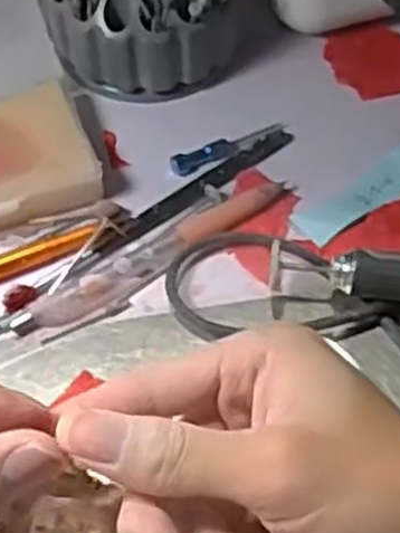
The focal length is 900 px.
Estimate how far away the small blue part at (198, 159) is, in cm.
43.7
